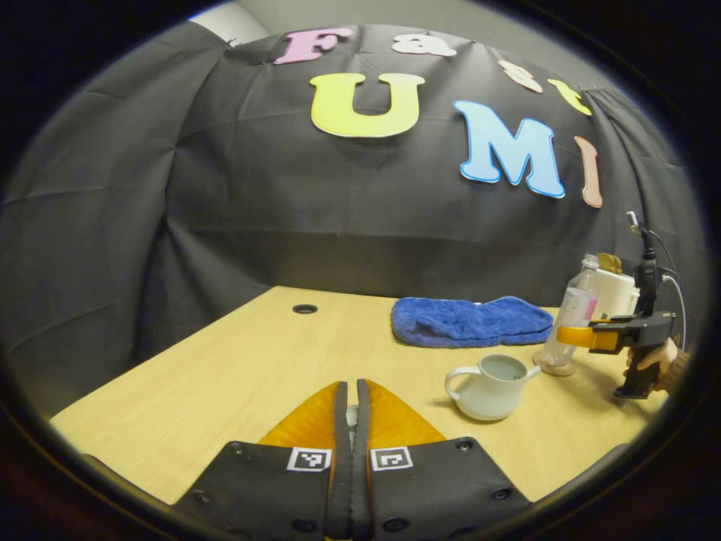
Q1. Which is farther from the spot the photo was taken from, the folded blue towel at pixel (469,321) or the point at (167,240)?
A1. The point at (167,240).

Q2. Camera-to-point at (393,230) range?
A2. 615 mm.

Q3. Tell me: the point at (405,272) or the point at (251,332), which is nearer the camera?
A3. The point at (251,332).

